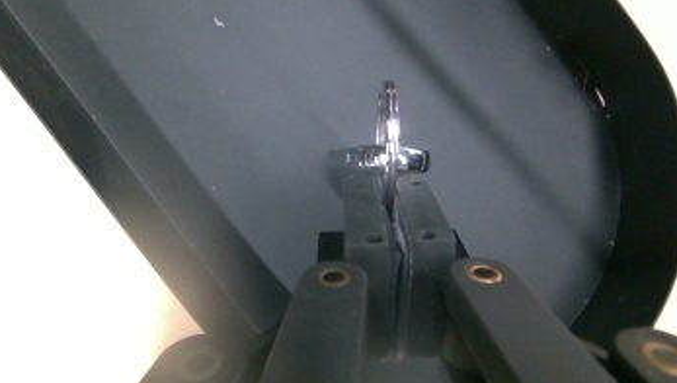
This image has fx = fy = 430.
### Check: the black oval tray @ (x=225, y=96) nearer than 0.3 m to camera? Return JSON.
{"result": true}

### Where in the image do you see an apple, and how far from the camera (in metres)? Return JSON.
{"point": null, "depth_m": null}

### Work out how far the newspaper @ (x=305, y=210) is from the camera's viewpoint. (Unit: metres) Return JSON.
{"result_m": null}

